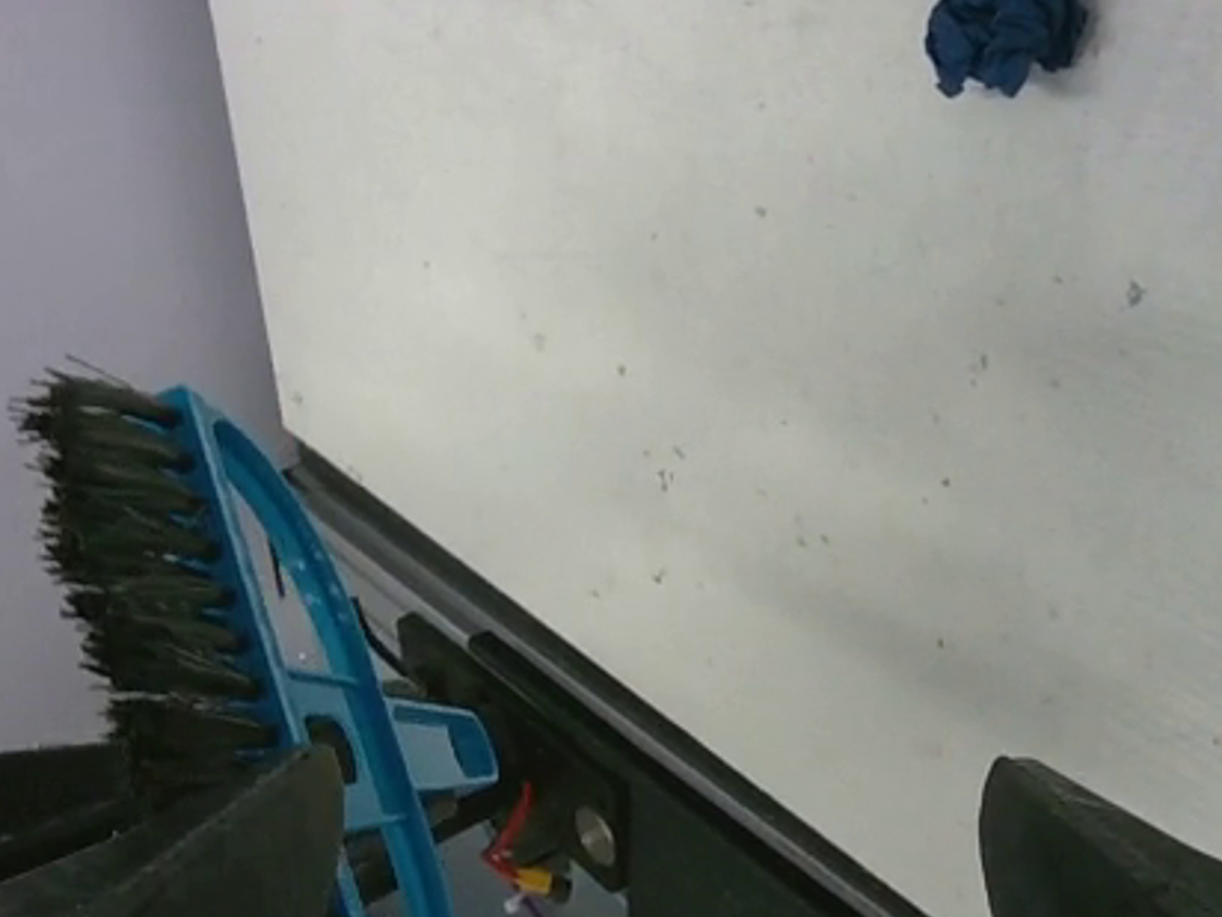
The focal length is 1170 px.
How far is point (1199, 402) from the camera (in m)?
0.260
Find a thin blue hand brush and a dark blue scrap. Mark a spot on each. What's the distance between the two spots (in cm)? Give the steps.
Thin blue hand brush: at (152, 479), depth ≈ 16.0 cm
Dark blue scrap: at (1003, 22), depth ≈ 24.3 cm
Difference in the image plane ≈ 17.6 cm
Depth difference = 24.3 - 16.0 = 8.3 cm
Distance = √(difference in the image plane² + depth difference²) = √(17.6² + 8.3²) = 19.5 cm
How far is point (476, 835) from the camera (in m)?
0.699
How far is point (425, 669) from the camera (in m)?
0.645
